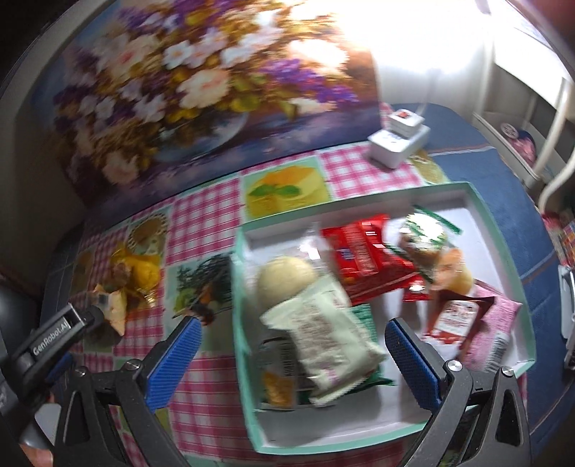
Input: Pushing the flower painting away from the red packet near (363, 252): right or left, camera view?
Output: left
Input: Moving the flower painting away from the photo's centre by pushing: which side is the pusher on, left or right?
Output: right
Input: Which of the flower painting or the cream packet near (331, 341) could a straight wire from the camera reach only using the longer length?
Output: the flower painting
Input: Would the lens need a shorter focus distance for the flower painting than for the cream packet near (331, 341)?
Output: no
